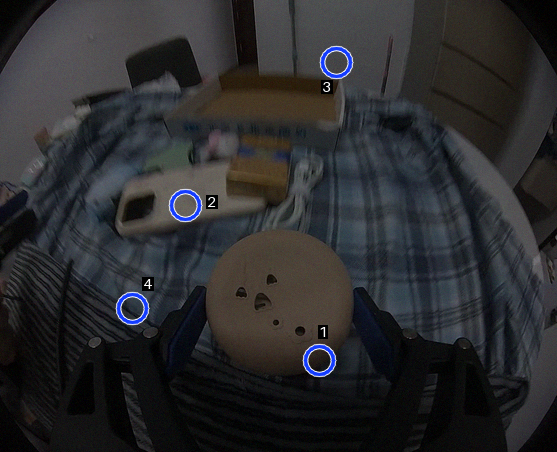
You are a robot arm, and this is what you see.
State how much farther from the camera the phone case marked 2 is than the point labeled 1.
0.086 m
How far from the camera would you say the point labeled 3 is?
0.968 m
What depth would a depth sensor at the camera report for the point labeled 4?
0.135 m
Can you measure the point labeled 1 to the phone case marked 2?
0.158 m
